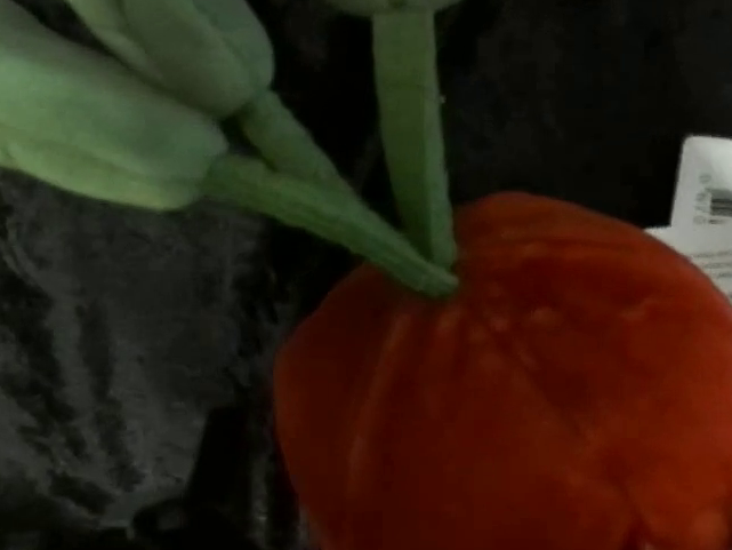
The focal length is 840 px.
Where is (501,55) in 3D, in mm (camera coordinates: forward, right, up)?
(158, 25, 40)

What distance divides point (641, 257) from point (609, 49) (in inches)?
1.82

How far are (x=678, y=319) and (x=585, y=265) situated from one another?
0.02 m

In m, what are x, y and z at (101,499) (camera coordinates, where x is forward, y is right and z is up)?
(0.198, -0.065, -0.055)

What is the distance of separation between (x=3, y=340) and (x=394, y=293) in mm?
95

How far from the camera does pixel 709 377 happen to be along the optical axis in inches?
4.88

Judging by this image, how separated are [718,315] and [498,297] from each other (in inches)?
1.28

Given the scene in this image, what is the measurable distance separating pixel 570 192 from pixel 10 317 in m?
0.12

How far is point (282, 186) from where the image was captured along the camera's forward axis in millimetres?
127

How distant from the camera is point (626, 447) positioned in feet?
0.39

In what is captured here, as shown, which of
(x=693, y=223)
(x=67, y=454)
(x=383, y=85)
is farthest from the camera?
(x=67, y=454)

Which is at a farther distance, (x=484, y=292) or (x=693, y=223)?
(x=693, y=223)

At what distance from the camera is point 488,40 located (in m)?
0.16

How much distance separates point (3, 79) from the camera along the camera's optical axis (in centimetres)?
11.0

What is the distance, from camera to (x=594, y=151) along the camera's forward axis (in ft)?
0.54

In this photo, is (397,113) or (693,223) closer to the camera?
(397,113)

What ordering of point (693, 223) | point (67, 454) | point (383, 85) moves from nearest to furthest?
point (383, 85), point (693, 223), point (67, 454)

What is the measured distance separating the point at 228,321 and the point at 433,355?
0.210 feet

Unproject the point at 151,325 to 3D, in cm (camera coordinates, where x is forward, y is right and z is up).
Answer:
(18.0, -4.7, -1.1)

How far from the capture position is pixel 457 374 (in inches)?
4.98

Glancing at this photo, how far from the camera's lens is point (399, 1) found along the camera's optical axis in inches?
5.19

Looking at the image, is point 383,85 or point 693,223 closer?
point 383,85

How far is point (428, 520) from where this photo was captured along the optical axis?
0.12m
